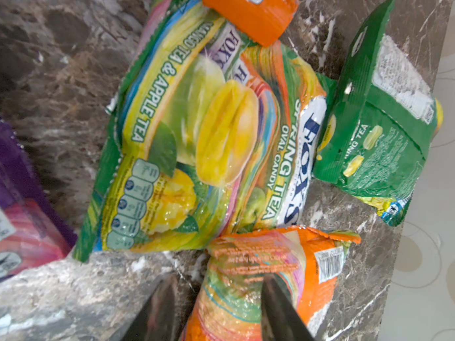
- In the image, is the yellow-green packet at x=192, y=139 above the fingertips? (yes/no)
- yes
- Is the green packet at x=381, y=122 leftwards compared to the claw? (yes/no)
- no
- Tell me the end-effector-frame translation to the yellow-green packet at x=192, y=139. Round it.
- left by 0.01 metres, up by 0.05 metres and forward by 0.03 metres
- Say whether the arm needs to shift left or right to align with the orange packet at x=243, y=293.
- right
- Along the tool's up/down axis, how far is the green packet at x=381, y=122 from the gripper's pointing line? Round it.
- up by 0.04 metres
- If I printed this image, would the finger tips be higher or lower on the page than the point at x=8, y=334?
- higher
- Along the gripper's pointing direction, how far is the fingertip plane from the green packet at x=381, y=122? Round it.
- 0.10 metres
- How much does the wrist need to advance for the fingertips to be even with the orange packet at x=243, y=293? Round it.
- 0.01 metres
